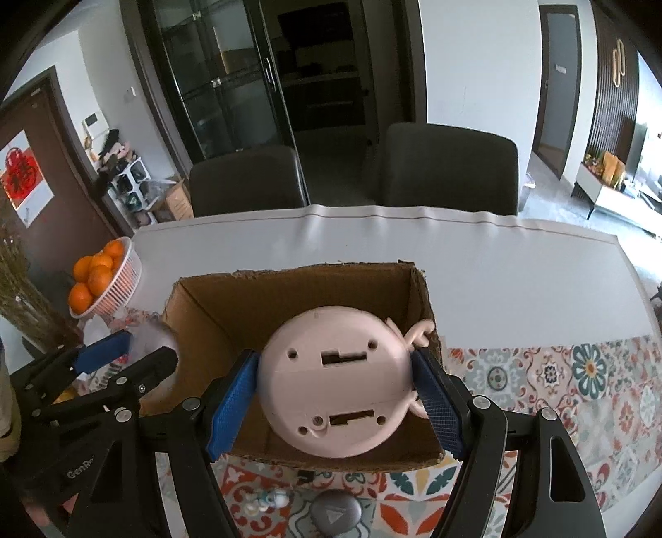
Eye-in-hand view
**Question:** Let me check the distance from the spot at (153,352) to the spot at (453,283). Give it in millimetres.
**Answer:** 377 mm.

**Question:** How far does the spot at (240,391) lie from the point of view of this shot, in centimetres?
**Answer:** 8.7 cm.

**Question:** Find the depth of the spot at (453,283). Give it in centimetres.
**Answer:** 35.9 cm.

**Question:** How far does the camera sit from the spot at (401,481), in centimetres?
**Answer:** 21.0 cm.

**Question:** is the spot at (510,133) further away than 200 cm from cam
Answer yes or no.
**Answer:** No.

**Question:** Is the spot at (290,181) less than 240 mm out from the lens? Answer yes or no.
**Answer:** No.

